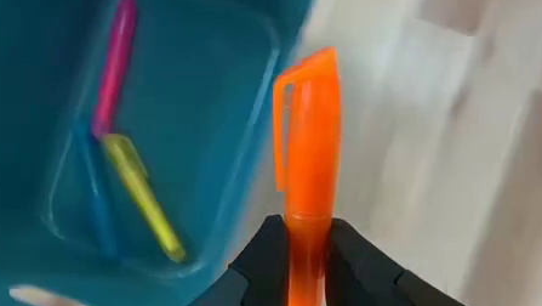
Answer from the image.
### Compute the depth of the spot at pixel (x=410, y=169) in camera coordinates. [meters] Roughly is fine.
0.24

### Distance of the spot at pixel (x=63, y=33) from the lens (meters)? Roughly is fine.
0.23

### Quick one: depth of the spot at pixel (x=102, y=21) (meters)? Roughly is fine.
0.25

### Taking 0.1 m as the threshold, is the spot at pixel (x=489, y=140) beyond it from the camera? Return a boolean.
True

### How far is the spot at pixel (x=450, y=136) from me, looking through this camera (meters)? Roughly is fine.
0.24

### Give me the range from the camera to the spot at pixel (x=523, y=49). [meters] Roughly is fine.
0.24

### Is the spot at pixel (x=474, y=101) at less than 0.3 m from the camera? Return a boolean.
True

